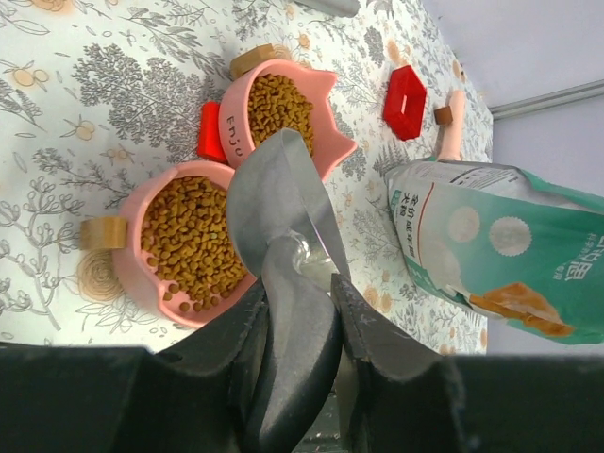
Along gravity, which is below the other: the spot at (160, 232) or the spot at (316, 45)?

It's the spot at (316, 45).

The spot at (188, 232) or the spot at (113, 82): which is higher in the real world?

It's the spot at (188, 232).

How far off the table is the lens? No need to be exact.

The camera is at 31 cm.

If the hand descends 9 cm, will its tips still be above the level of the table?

yes

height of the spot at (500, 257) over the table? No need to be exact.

It's 18 cm up.

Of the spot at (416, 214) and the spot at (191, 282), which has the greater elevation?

It's the spot at (416, 214).

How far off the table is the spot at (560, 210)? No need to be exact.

It's 24 cm up.

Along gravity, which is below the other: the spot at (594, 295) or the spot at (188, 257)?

It's the spot at (188, 257).

